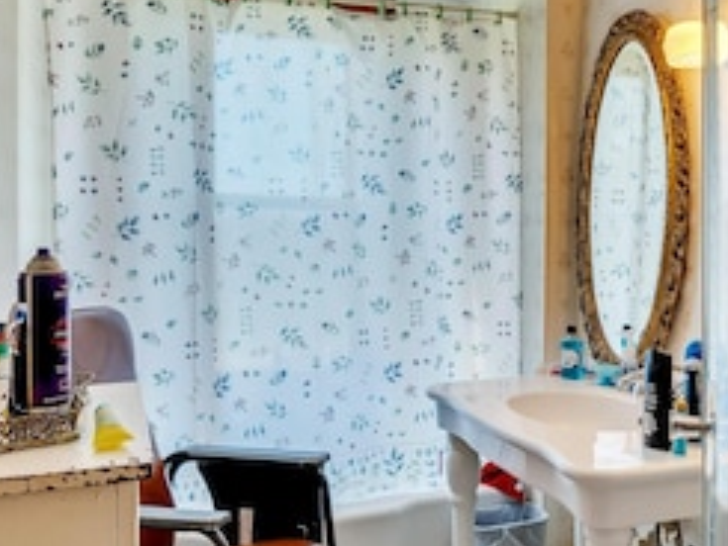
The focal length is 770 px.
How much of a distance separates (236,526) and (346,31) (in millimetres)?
1630

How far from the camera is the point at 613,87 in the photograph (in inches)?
90.5

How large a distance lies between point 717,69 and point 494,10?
2023 millimetres

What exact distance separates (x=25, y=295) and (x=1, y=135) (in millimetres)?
1024

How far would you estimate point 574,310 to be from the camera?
8.38 feet

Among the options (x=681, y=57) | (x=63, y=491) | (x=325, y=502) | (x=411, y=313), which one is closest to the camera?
(x=63, y=491)

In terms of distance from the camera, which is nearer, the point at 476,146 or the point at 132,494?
the point at 132,494

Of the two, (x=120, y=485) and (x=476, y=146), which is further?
(x=476, y=146)

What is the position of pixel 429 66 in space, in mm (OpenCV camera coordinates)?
(262, -755, 2757)

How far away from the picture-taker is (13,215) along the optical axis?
2429mm

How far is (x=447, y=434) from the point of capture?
8.31 feet

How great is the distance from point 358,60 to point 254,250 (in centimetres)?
75

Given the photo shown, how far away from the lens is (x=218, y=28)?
8.69ft

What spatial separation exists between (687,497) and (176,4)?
2.16 metres

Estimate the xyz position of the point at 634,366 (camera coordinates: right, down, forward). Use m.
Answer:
(0.82, 0.28, 2.18)

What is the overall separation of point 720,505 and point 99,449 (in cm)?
90

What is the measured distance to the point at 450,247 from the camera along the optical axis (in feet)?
9.19

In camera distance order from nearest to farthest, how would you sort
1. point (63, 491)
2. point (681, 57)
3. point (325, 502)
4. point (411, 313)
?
point (63, 491) < point (681, 57) < point (325, 502) < point (411, 313)

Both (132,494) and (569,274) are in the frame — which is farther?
(569,274)

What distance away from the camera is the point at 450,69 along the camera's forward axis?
2.77 m

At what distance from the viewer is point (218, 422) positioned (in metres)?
2.70

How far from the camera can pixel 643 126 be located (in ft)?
7.10

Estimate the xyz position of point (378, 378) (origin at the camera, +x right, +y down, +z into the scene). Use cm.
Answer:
(9, 37, 278)
